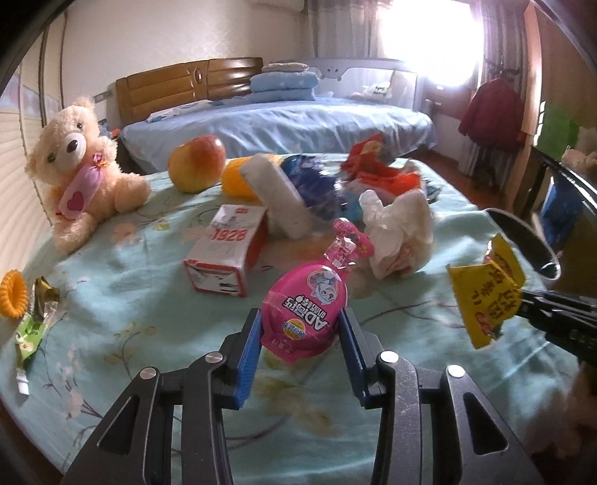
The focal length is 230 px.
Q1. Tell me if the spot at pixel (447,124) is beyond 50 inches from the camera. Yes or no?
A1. Yes.

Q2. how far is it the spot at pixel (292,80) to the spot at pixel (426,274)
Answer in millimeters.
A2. Approximately 1730 millimeters.

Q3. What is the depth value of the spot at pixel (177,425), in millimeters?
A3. Approximately 95 millimeters.

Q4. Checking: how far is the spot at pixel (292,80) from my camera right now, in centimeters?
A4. Approximately 131.4 centimeters.

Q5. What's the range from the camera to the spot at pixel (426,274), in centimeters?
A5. Approximately 18.4 centimeters.

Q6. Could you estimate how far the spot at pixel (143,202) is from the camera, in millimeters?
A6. Approximately 283 millimeters.

